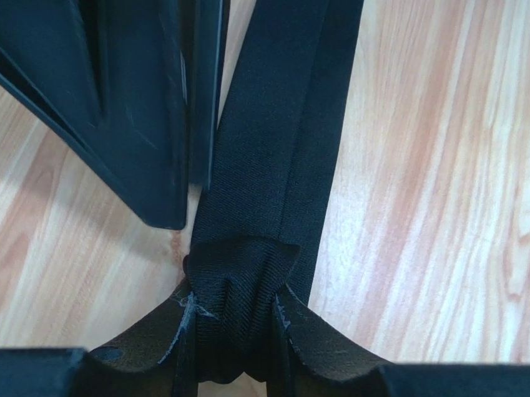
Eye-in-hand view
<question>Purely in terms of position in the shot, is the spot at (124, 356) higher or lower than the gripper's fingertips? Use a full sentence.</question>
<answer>In the shot, the spot at (124, 356) appears lower than the gripper's fingertips.</answer>
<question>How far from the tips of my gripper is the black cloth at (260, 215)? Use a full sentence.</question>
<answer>From the end effector fingertips to the black cloth it is 1.0in.</answer>
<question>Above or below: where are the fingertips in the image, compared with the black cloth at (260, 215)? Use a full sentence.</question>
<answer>In the image, the fingertips are below the black cloth at (260, 215).</answer>
